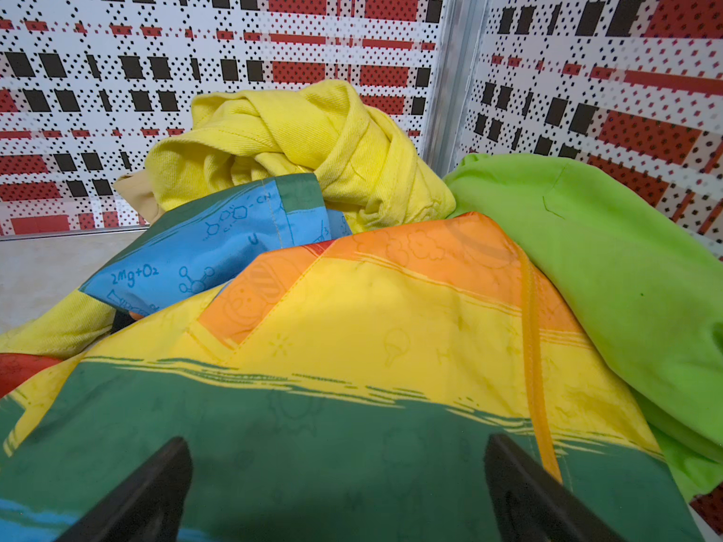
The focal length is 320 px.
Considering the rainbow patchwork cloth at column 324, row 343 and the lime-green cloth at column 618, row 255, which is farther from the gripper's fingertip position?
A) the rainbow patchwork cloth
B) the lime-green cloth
B
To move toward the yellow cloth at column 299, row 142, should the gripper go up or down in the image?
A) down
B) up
B
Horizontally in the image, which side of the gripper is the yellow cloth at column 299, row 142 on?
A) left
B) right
A
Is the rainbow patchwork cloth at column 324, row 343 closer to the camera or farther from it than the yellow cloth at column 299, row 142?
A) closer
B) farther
A
